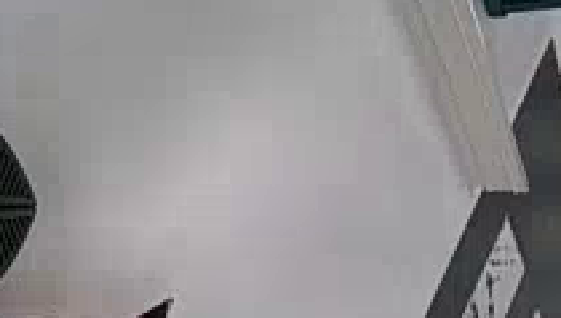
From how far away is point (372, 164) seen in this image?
411 mm

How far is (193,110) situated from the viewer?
11.30 inches

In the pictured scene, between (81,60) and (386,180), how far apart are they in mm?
249

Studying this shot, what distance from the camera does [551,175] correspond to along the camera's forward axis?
3.054m

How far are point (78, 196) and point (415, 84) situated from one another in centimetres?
28.5

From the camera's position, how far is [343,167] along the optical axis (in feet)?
1.264

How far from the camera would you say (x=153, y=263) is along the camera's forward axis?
0.893ft

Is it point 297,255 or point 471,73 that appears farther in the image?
point 471,73

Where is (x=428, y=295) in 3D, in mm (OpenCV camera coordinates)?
(119, 112, 484)

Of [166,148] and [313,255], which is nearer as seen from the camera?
[166,148]

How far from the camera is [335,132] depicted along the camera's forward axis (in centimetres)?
37.6

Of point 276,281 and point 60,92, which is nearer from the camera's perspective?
point 60,92

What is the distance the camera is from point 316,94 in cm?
36.0

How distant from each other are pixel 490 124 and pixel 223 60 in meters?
0.263

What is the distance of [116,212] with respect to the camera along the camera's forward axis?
0.255 meters

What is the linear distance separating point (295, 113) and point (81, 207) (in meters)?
0.147

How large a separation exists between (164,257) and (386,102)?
20.9cm

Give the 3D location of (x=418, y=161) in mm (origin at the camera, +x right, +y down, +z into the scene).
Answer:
(102, 3, 457)

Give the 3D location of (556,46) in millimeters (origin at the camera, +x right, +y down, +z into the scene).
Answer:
(1283, -519, 2952)

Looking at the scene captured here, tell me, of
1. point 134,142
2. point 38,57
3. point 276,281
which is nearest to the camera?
point 38,57

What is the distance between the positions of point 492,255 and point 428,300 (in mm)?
2251

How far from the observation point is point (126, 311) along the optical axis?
0.857ft

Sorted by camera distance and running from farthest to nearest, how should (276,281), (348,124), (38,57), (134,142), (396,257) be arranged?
(396,257), (348,124), (276,281), (134,142), (38,57)
